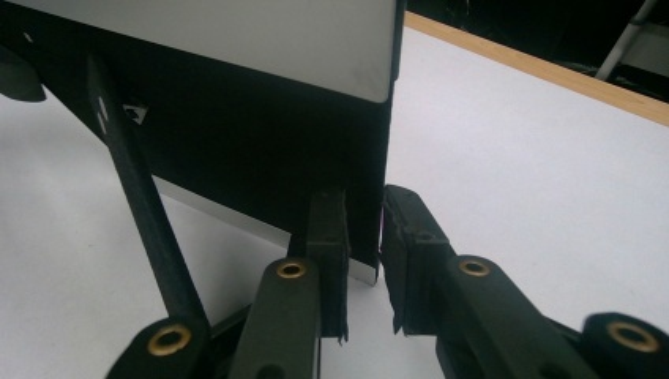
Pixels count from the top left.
How much distance separates the camera from the panel at column 237, row 30?
About 0.073 m

Taking depth into account, what's the distance between the thin black strut at column 134, row 182 and pixel column 500, row 57?
About 0.414 m

Pixel column 401, row 155 from the panel at column 237, row 30, distance?
About 0.187 m

I'd like the distance from the camera to pixel column 90, row 237.
About 0.191 m

I want to know how far pixel column 401, row 155 is from the camera.
About 0.246 m

So which is further, pixel column 538, row 176 or the thin black strut at column 134, row 182?
Pixel column 538, row 176

What's the depth of pixel column 500, row 57 in this frame?
About 0.391 m

